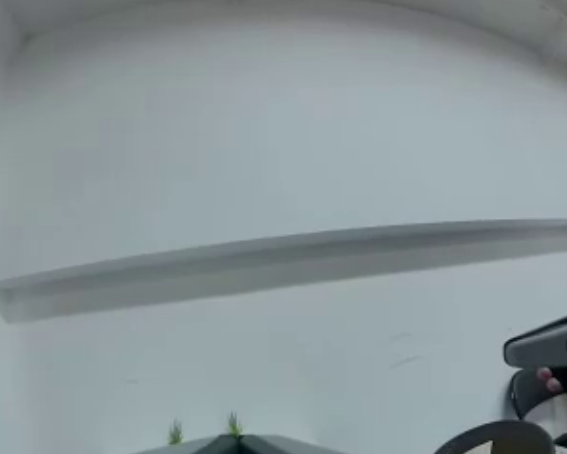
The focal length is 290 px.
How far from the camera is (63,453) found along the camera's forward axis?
700 millimetres

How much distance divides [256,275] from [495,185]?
126.7 centimetres

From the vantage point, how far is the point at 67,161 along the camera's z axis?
105.2 cm

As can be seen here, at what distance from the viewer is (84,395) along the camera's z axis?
82.3cm

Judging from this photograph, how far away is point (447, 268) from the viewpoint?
4.311 feet

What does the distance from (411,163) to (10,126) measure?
1939 mm

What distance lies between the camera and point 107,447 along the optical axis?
2.475ft

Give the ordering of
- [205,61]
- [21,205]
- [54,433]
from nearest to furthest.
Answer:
[54,433] → [21,205] → [205,61]

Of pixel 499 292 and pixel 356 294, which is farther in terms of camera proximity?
pixel 499 292

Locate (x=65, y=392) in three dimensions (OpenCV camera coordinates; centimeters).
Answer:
(-86.0, 62.4, 81.2)

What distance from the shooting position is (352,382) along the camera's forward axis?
40.41 inches

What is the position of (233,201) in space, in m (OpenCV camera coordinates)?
(-0.182, -0.099, 1.074)

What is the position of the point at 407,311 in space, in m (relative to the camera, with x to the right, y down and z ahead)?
(0.547, 0.347, 1.188)

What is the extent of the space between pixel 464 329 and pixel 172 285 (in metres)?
1.323

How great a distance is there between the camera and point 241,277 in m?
1.131

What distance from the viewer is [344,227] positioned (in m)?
1.101

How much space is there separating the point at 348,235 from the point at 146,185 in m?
0.820

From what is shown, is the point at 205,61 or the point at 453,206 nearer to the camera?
the point at 453,206

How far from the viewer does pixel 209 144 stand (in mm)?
1166

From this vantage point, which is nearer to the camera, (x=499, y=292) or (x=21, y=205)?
(x=21, y=205)

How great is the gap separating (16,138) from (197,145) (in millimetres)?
941

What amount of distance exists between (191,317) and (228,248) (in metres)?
0.305

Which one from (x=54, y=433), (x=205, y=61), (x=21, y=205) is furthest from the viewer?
(x=205, y=61)
